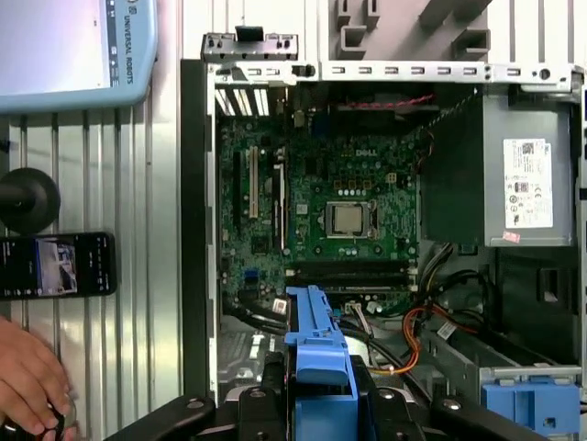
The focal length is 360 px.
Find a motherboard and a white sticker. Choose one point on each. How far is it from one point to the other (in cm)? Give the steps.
Motherboard: pixel (318, 210), depth ≈ 45.0 cm
White sticker: pixel (526, 156), depth ≈ 31.4 cm
Offset across the image ≈ 17.8 cm
Depth offset = 45.0 - 31.4 = 13.6 cm
Total distance = √(offset across the image² + depth offset²) = √(17.8² + 13.6²) = 22.4 cm
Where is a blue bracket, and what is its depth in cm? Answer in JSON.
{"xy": [325, 417], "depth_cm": 11.4}
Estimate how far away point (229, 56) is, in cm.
33.2
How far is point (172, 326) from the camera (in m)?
0.461
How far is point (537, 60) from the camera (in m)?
0.476
